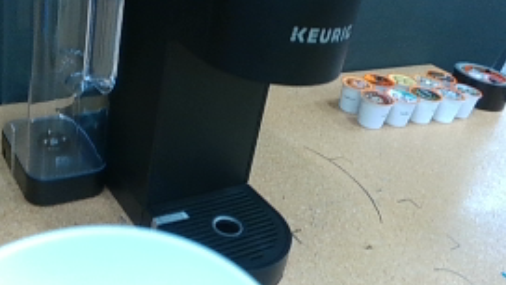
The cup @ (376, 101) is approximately 4.1 cm in width.
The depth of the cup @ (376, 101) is 81.3 cm.
